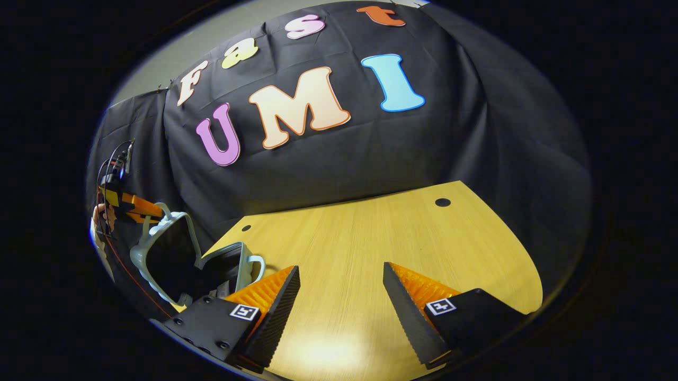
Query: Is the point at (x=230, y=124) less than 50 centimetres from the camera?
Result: no
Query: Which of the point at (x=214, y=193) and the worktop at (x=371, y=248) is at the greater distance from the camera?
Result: The point at (x=214, y=193) is the farther one.
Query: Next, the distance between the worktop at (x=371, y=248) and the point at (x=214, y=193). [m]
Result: About 0.913 metres apart.
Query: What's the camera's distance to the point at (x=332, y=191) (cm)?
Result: Close to 70.8 centimetres.
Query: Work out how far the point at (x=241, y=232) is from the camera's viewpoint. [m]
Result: 0.696 metres or so.
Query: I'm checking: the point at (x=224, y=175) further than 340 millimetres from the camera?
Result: yes
